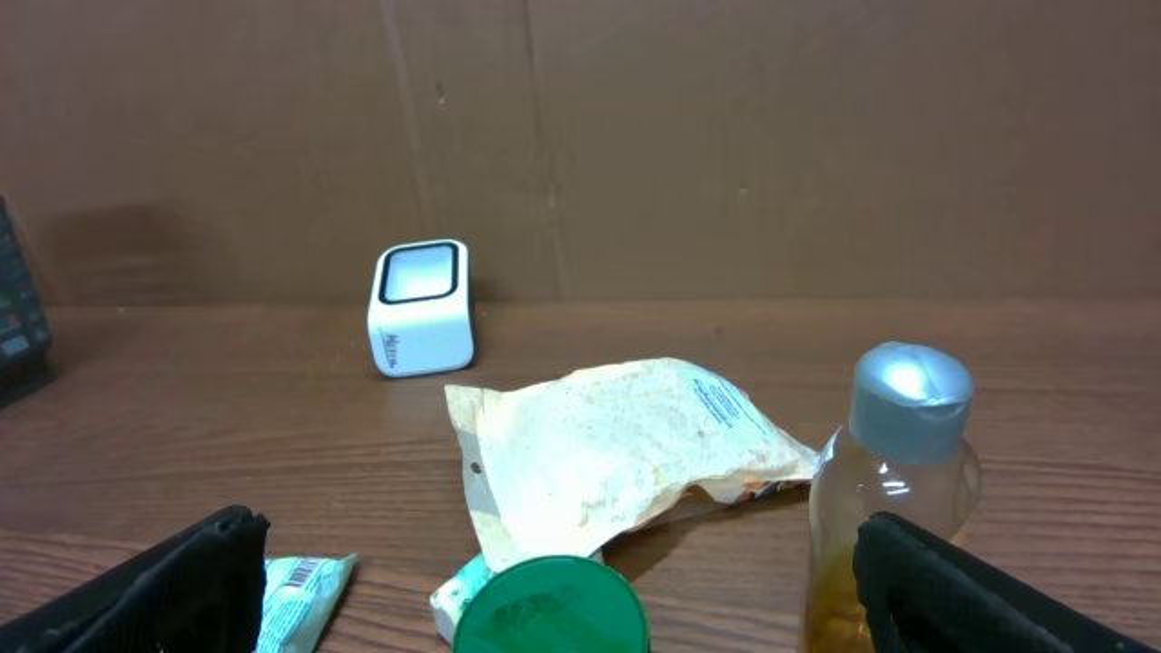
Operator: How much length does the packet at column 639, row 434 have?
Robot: 18.9cm.
